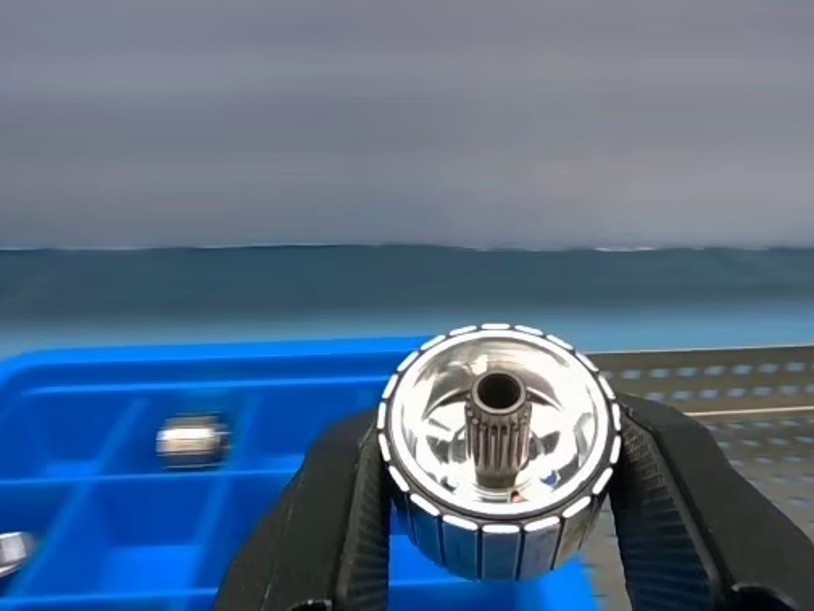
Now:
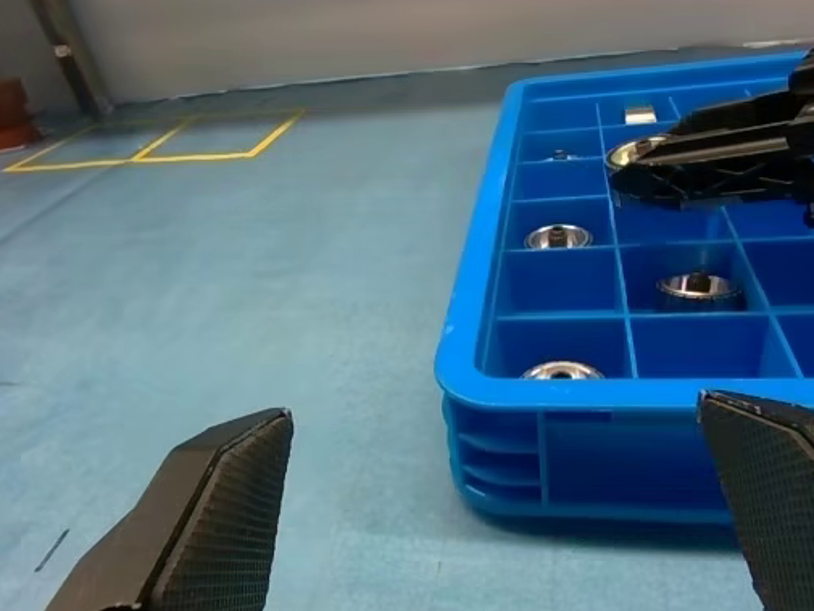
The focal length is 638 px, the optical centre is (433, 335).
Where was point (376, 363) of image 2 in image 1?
out of view
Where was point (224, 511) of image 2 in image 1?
on the gripper
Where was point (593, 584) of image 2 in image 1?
out of view
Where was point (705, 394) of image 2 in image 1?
on the gripper
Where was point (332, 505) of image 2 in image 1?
out of view
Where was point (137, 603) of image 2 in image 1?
on the gripper
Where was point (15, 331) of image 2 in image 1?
out of view
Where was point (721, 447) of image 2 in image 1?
on the gripper
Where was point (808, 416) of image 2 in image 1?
on the gripper
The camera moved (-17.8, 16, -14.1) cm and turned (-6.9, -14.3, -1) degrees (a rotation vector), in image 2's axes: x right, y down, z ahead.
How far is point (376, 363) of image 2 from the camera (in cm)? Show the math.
In image 1: out of view, so can't triangulate
Depth by eye ≈ 31.1 cm
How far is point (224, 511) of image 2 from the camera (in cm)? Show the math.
In image 1: it moves with the camera, so can't triangulate
Depth by eye ≈ 7.6 cm
